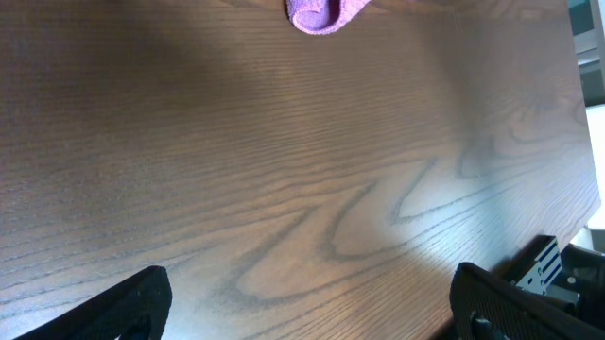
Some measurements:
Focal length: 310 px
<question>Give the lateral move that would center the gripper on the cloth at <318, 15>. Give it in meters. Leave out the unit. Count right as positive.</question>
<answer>0.012</answer>
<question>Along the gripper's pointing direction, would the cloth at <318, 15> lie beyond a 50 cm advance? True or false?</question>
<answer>false</answer>
